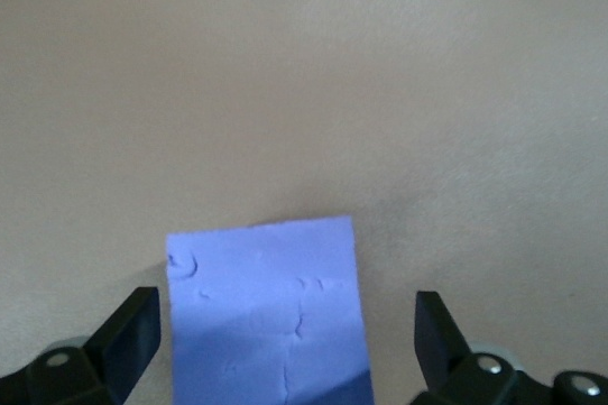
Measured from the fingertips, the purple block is 3.4 cm away.
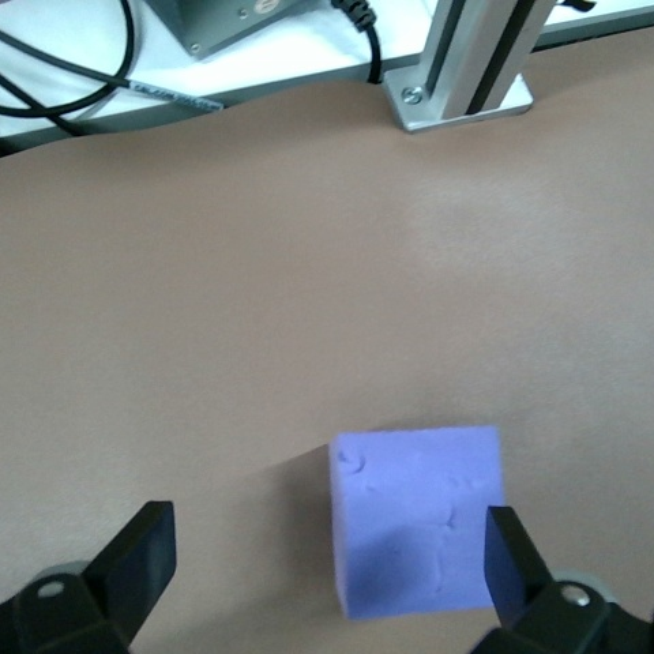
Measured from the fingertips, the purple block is 3.7 cm away.
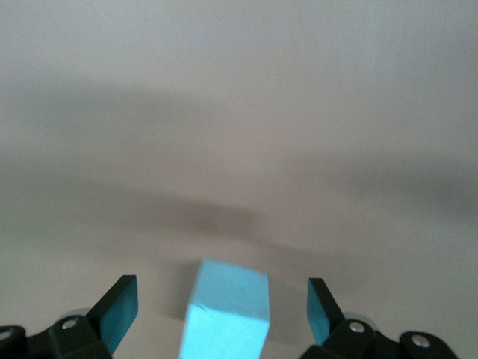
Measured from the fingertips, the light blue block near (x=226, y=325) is 2.9 cm away.
